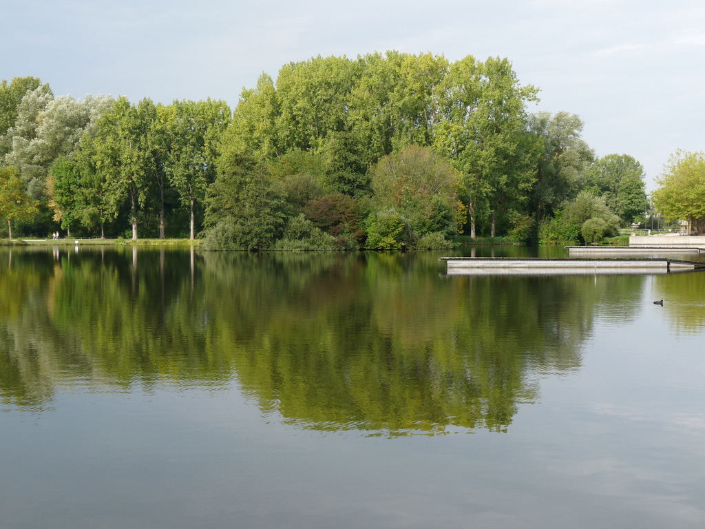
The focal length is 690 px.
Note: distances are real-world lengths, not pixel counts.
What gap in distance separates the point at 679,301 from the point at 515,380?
14.1 metres

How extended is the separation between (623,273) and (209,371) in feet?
95.1

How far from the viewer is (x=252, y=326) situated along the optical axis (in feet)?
55.4

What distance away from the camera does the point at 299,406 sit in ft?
31.6

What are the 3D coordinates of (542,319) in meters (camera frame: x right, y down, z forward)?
(4.98, 1.44, 18.23)

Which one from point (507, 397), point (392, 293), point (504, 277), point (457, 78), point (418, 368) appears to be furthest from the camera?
point (457, 78)

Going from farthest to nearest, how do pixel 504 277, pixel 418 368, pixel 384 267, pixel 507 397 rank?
pixel 384 267 → pixel 504 277 → pixel 418 368 → pixel 507 397

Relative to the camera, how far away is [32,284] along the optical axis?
94.9ft

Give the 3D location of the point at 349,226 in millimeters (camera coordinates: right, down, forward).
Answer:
(-291, -3591, 65250)

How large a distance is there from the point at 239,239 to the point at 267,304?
41.7 metres

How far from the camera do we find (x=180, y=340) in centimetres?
1498

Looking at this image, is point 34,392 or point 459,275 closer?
point 34,392

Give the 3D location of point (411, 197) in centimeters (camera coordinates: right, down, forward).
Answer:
(578, -659, 6819)

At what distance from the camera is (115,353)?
13.5 meters

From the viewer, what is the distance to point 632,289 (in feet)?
88.3

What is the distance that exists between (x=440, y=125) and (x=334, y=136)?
15.1 metres

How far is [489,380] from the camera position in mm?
11086

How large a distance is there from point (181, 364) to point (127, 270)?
84.4 feet

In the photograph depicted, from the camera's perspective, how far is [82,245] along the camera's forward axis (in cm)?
7488

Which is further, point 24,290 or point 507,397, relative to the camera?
point 24,290

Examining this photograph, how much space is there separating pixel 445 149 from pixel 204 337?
65.7 meters

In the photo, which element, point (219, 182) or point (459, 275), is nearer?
point (459, 275)

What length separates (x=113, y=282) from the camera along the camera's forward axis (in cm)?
2967
